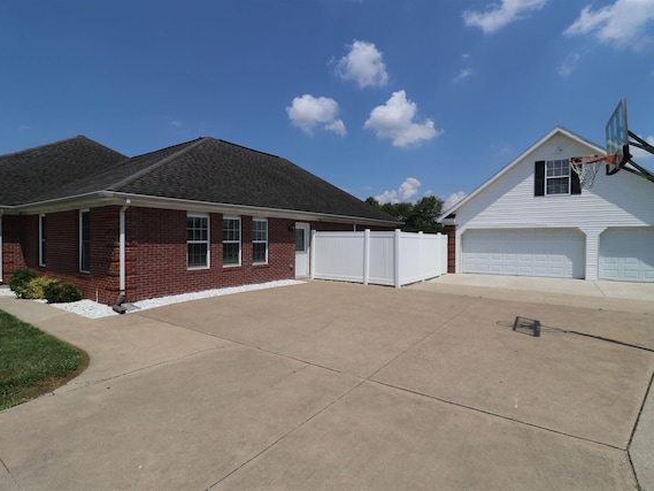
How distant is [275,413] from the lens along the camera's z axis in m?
3.84

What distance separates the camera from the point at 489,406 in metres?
3.98

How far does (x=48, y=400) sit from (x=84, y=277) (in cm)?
776

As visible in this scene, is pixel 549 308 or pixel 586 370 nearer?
pixel 586 370

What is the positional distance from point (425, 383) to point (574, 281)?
14.1 metres

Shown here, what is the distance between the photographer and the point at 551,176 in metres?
16.6

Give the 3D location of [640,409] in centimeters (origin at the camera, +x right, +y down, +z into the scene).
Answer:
(349, 183, 388)

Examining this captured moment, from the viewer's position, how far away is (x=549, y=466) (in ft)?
9.64

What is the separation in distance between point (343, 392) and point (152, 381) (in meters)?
2.55

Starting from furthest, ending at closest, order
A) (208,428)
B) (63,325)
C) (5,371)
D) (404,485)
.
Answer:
(63,325) > (5,371) > (208,428) > (404,485)

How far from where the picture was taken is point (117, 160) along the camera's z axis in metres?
19.0

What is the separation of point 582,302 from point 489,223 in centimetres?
854

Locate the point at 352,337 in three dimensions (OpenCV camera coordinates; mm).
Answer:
(480, 1736, 6676)

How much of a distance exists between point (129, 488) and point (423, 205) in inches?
1687

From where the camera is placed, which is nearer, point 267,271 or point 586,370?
point 586,370

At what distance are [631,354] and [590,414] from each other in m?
2.80

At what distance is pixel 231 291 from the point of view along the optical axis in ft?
38.3

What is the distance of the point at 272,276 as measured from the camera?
45.8ft

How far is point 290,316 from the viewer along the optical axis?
8330 millimetres

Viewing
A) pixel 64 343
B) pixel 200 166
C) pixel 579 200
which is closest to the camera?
pixel 64 343

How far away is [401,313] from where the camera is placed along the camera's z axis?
28.5 ft

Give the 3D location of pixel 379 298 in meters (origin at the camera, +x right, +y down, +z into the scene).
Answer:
(1.61, 1.61, 10.75)

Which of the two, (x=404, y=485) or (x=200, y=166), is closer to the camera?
(x=404, y=485)
